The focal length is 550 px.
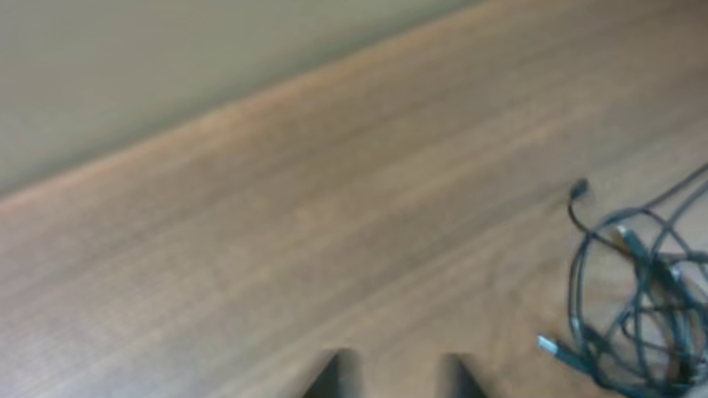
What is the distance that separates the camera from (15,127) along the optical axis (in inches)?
17.93

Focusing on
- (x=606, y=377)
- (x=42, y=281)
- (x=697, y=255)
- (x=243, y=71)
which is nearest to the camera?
(x=606, y=377)

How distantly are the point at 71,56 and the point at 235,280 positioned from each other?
0.211 metres

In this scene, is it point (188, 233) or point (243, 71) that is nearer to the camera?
point (188, 233)

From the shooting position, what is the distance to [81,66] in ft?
1.437

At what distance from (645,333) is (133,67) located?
0.451m

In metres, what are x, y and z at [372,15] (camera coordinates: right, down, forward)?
(0.019, -0.181, 0.532)

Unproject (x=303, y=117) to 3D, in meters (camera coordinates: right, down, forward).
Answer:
(-0.045, -0.075, 0.505)

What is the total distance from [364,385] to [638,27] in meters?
0.448

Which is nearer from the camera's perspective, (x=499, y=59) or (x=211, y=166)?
(x=211, y=166)

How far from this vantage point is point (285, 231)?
0.448 metres

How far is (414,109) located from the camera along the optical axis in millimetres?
500

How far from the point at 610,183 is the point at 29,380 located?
0.469 metres

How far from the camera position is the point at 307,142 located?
490mm

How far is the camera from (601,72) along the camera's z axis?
50.5cm

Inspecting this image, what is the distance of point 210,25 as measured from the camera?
1.513ft

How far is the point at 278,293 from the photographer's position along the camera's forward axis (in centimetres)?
42.1

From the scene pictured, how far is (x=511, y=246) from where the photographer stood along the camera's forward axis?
1.386 feet

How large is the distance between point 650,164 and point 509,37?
0.622 feet

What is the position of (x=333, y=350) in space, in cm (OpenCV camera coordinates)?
(-1.4, 10.8, 39.5)

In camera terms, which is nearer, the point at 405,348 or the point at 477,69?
the point at 405,348

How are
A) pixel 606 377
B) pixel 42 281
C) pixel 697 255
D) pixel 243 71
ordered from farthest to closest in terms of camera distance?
pixel 243 71, pixel 42 281, pixel 697 255, pixel 606 377

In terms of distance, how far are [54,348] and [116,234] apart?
94 mm
